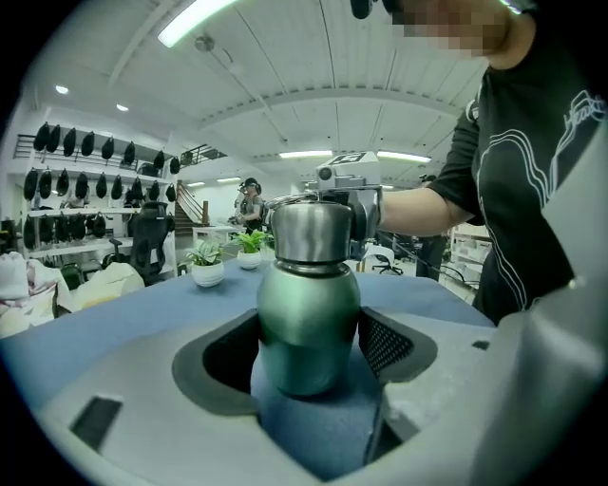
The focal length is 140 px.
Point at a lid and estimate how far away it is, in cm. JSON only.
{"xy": [310, 232], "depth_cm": 7.9}
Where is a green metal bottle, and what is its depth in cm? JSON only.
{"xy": [310, 322], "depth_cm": 7.5}
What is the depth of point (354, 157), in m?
0.193
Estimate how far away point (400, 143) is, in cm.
251.1
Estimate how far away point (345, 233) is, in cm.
8.4
